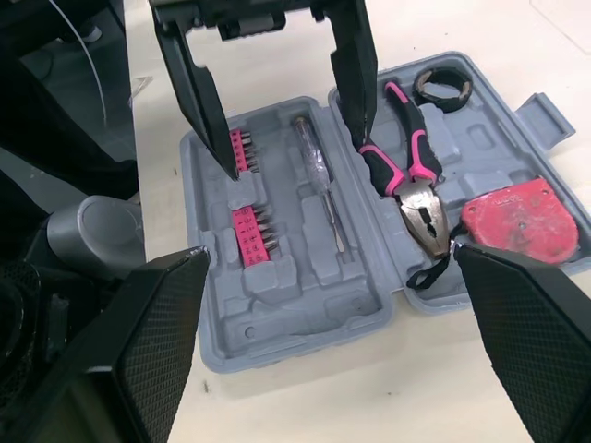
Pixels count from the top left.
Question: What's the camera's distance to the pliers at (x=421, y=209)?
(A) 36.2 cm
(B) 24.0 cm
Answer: (B) 24.0 cm

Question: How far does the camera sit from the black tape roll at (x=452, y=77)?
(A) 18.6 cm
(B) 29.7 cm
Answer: (B) 29.7 cm

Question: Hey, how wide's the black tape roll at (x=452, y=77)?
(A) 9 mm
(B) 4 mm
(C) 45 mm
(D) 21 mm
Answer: (C) 45 mm

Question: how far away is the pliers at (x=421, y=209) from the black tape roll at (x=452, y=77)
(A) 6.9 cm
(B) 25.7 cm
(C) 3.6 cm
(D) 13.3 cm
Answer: (D) 13.3 cm

